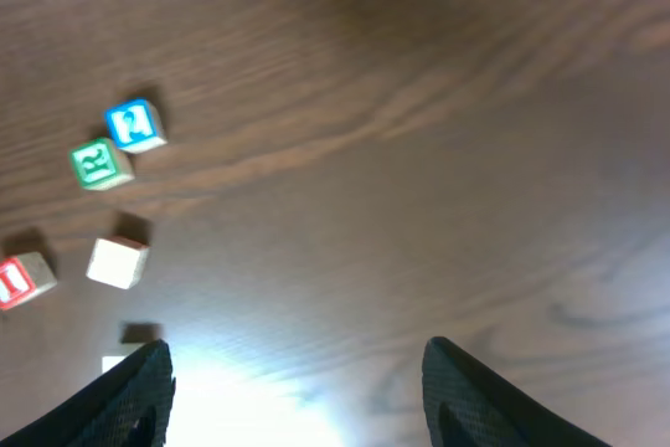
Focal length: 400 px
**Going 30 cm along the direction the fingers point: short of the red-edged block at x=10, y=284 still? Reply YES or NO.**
NO.

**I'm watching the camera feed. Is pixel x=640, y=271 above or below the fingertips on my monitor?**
Above.

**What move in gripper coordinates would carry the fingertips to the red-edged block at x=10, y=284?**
20.7 cm left / 9.2 cm down / 17.4 cm forward.

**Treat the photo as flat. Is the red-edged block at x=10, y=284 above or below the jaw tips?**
Above.

